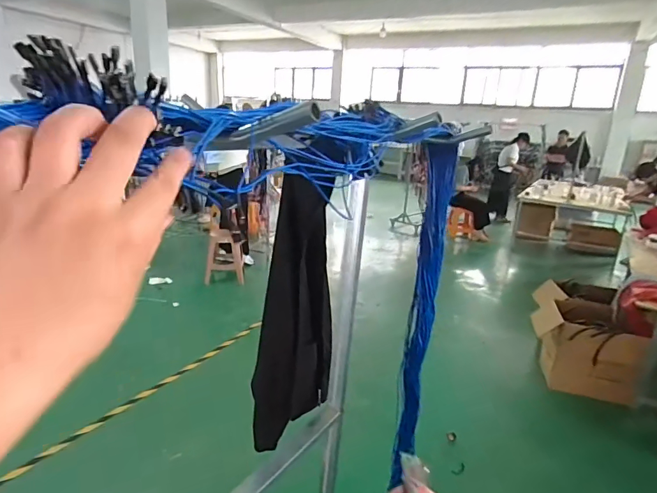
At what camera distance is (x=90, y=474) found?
2034 mm

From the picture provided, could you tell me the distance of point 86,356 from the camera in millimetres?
224

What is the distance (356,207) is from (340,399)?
59.0 centimetres

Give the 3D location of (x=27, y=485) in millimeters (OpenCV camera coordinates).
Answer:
(-1381, 1092, 1926)

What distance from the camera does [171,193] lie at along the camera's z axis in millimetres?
250

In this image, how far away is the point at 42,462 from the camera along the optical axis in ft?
6.570

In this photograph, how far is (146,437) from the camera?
219.2cm

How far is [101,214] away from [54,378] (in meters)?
0.087

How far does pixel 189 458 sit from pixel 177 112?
2219 millimetres

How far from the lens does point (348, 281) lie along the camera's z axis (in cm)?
116.4

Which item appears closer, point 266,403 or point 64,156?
point 64,156

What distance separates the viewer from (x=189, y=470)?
2116 mm

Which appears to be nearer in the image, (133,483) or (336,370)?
(336,370)

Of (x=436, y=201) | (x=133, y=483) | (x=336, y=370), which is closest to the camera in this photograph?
(x=436, y=201)

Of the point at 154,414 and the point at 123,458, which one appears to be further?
the point at 154,414

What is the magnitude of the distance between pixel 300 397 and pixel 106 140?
4.011 feet

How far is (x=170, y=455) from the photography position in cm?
214.7

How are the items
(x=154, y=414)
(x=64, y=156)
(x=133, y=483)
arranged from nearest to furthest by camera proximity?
(x=64, y=156) → (x=133, y=483) → (x=154, y=414)

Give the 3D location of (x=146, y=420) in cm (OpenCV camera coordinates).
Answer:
(-99.1, 94.6, 228.7)

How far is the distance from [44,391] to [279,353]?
3.798ft

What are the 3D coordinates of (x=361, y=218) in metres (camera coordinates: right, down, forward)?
(0.089, -0.075, 1.111)

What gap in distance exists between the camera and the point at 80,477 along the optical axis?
2.011 metres

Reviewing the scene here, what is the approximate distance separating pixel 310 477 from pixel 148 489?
37.04 inches
